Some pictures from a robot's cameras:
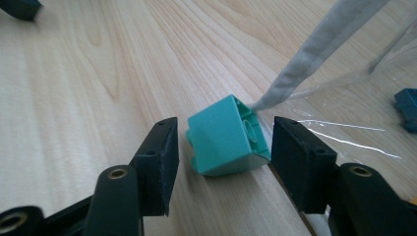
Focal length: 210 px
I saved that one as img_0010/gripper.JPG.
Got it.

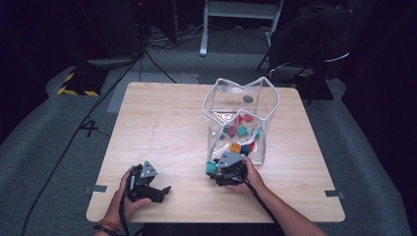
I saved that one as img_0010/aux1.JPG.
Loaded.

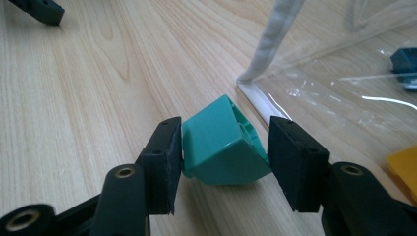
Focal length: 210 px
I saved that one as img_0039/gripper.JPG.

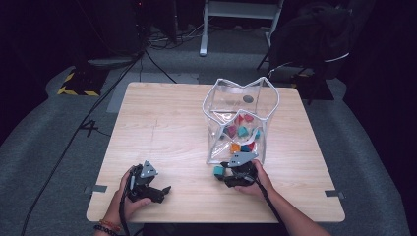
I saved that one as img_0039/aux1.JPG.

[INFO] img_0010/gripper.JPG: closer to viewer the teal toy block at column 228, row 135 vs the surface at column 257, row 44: the teal toy block at column 228, row 135
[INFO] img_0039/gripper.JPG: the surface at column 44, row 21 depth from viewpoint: 17.2 cm
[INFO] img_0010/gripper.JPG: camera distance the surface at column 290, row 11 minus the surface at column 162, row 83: 6.3 cm
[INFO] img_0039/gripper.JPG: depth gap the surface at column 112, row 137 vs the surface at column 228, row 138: 5.0 cm
